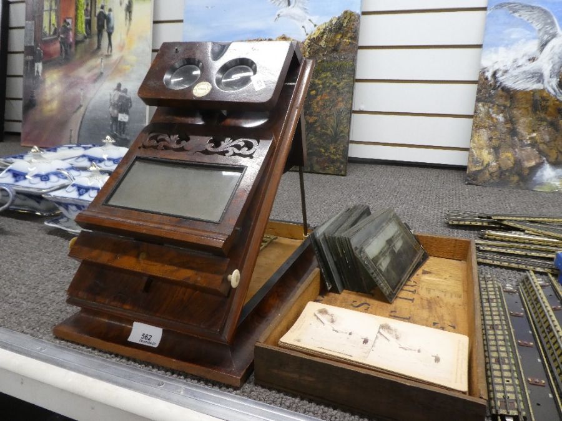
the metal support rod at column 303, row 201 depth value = 43 inches
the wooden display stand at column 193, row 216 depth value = 31 inches
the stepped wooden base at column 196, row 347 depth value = 31 inches
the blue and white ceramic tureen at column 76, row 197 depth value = 45 inches
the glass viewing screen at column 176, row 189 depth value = 33 inches
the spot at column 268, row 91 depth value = 33 inches
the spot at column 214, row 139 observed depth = 34 inches
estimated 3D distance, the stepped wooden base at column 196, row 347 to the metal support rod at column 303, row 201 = 14 inches
